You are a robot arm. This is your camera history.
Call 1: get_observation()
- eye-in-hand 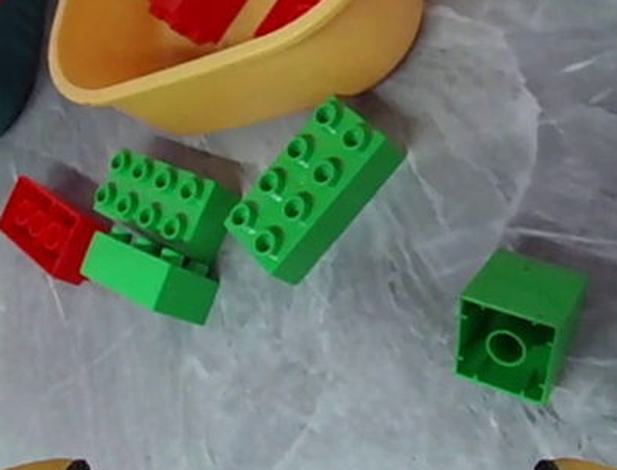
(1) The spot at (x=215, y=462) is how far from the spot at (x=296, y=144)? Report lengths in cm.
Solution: 12.6cm
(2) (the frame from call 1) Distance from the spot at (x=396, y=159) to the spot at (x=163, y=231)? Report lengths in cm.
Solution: 9.5cm
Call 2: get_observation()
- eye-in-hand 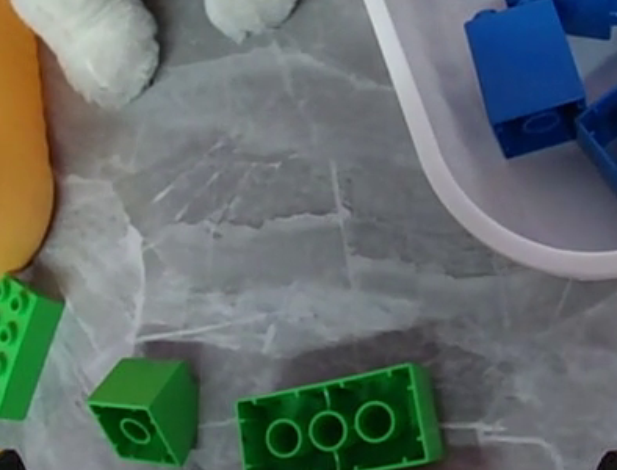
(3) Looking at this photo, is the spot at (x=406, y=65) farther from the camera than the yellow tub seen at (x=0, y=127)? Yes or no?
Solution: no
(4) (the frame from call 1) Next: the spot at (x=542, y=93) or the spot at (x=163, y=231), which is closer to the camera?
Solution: the spot at (x=542, y=93)
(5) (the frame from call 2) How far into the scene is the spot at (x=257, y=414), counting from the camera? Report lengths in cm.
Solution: 22.0cm
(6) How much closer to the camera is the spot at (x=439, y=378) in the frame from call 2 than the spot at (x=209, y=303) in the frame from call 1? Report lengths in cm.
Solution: 5.0cm
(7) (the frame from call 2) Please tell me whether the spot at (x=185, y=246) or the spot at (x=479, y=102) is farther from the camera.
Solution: the spot at (x=185, y=246)
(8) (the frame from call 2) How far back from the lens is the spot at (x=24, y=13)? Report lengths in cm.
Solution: 27.4cm
